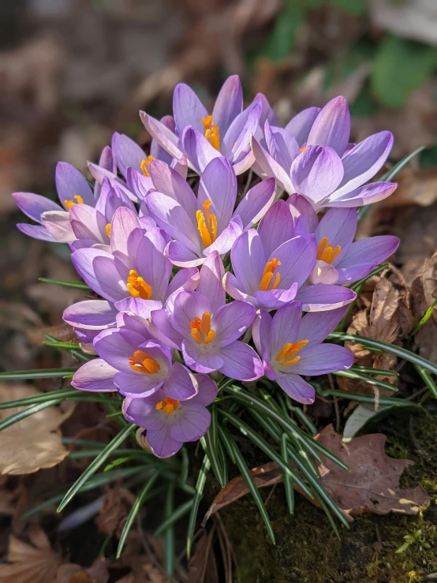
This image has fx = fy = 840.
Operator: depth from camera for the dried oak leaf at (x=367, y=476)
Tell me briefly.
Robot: It's about 13.8 in away.
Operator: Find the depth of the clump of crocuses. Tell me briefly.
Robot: Approximately 12.1 in.
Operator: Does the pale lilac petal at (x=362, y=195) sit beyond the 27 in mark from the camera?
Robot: no
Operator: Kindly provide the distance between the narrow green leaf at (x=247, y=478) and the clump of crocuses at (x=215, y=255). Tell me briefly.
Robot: Roughly 3.9 in.
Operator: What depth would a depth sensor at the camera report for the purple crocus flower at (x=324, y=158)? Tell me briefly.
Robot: Looks like 12.6 in.
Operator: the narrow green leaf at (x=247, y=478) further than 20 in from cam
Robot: no
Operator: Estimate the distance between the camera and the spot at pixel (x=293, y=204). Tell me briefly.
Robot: Roughly 13.0 in from the viewpoint.
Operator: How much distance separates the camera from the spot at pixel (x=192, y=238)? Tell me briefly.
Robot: Around 13.1 in.
